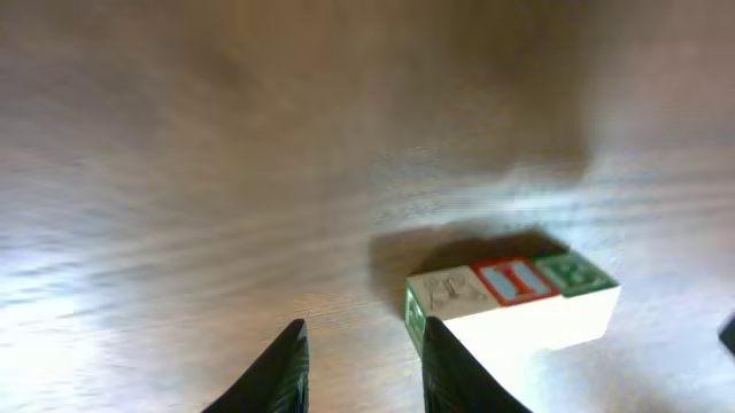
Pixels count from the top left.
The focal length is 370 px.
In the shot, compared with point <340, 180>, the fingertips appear lower.
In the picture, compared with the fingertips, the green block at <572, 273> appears higher.
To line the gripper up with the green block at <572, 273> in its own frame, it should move 94 millimetres to the right and 30 millimetres down.
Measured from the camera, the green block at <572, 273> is 170 millimetres away.
